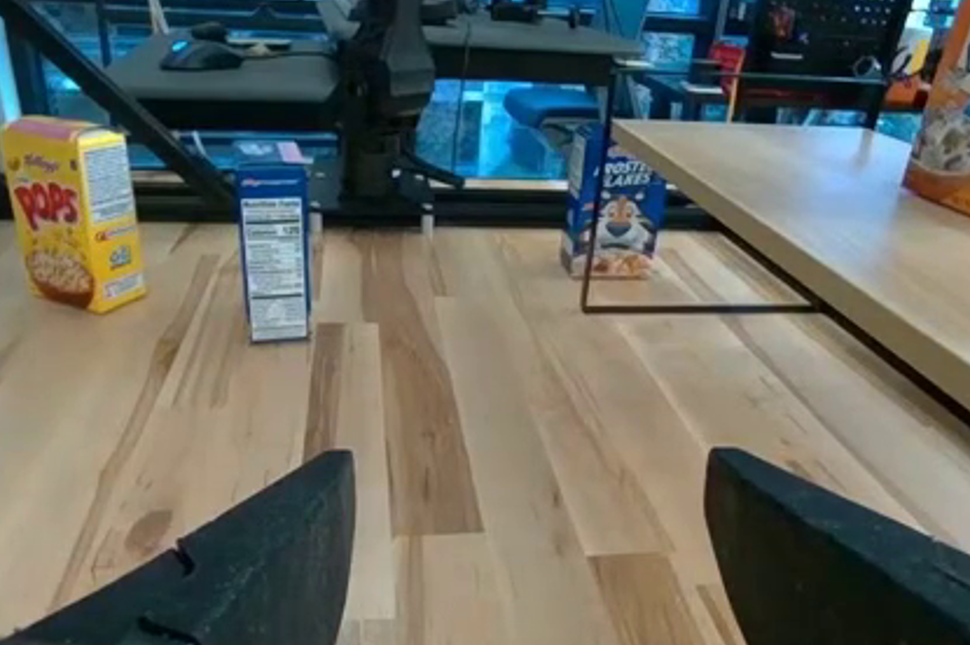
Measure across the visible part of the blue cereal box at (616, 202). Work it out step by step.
Actual span ≈ 7.8 cm
Edges: (568, 199), (661, 206)
Span in pixels = √((661 − 568)² + (206 − 199)²) = 93 px
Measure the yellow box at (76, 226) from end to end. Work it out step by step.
Actual span ≈ 12.9 cm
Edges: (59, 121), (90, 310)
Span in pixels = √((90 − 59)² + (310 − 121)²) = 192 px
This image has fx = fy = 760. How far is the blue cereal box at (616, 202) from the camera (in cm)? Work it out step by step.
Distance = focal length × actual span / span in pixels = 760 × 7.8 / 93 = 63.7 cm
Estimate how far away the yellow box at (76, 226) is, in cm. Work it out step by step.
Distance = focal length × actual span / span in pixels = 760 × 12.9 / 192 = 51.1 cm
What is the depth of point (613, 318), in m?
0.583
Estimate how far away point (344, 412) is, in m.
0.444
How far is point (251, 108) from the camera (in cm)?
103.6
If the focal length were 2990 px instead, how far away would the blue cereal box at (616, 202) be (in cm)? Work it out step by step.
Distance = focal length × actual span / span in pixels = 2990 × 7.8 / 93 = 250.8 cm
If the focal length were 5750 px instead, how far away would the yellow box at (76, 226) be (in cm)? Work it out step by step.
Distance = focal length × actual span / span in pixels = 5750 × 12.9 / 192 = 386.3 cm
